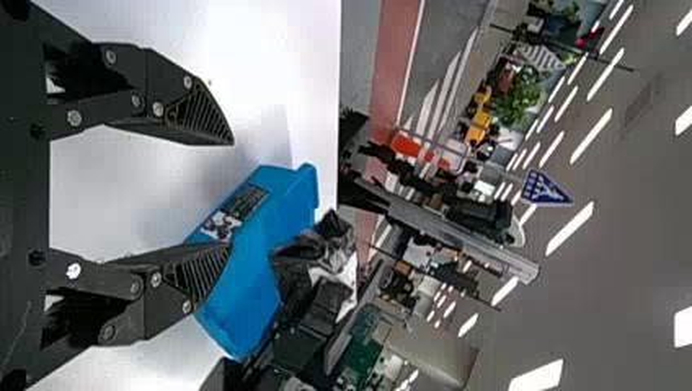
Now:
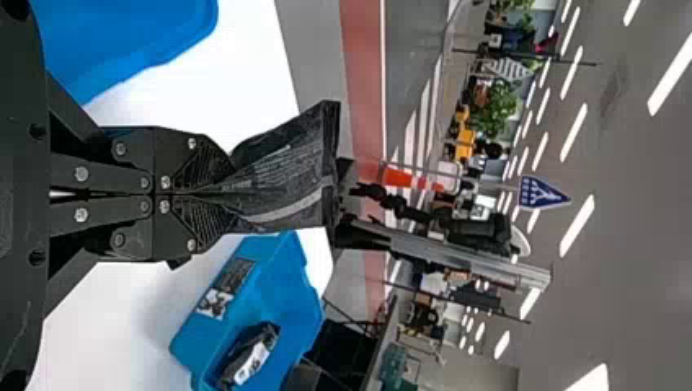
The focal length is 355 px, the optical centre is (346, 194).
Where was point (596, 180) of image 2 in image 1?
[602, 188]
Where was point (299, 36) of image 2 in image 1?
out of view
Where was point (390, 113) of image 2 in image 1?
[413, 78]
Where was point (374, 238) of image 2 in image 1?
[374, 200]
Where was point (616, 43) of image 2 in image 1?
[660, 53]
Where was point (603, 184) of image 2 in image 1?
[607, 194]
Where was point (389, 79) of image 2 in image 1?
[420, 41]
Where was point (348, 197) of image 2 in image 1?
[356, 154]
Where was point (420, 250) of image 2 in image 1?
[416, 220]
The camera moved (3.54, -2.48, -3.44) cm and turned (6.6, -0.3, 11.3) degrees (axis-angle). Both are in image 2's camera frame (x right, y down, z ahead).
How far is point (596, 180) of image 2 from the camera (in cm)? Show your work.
In image 1: (602, 188)
Lens distortion: small
With the camera's turn undone = (602, 188) rotated by (-6.6, 0.3, -11.3) degrees = (602, 178)
Shift in x = 602 − 596 = 6 px, too small to triangulate
Depth by eye ≈ 493.2 cm
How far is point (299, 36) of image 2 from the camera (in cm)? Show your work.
In image 1: out of view, so can't triangulate
Depth by eye ≈ 198.7 cm
